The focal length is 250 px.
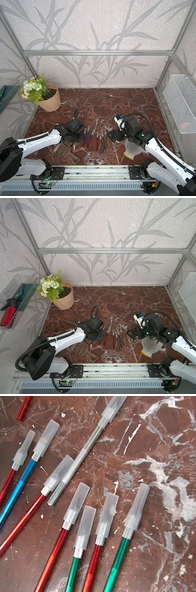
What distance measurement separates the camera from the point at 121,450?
264mm

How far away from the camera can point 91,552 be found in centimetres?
24.6

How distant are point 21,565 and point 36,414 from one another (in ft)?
0.568

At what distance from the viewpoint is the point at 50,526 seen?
0.273 metres

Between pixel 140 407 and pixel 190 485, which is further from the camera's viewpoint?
pixel 140 407

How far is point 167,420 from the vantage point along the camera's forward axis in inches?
9.98

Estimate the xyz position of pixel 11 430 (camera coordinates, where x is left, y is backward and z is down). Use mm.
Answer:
(113, -332, -76)

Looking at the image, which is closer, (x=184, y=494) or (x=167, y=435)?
(x=184, y=494)

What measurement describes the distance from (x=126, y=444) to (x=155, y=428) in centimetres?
3.1

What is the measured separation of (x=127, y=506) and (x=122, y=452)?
0.053 meters

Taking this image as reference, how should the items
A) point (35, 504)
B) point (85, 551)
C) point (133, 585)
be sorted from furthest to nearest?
point (35, 504) > point (85, 551) > point (133, 585)

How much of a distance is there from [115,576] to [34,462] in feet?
0.502

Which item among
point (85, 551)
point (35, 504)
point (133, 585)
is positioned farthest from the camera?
point (35, 504)

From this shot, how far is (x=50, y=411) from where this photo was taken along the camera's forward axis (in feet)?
1.031

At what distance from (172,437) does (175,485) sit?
0.144 ft

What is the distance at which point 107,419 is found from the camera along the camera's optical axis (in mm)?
272

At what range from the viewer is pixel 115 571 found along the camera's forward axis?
0.226m

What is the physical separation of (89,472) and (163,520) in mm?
91

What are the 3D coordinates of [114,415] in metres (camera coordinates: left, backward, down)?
(-0.016, -0.272, -0.075)

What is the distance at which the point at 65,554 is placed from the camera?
0.258 m

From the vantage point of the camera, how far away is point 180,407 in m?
0.251

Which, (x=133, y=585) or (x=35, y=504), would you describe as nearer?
(x=133, y=585)

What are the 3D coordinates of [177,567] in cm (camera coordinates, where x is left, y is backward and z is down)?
(-6.7, -21.5, 5.9)
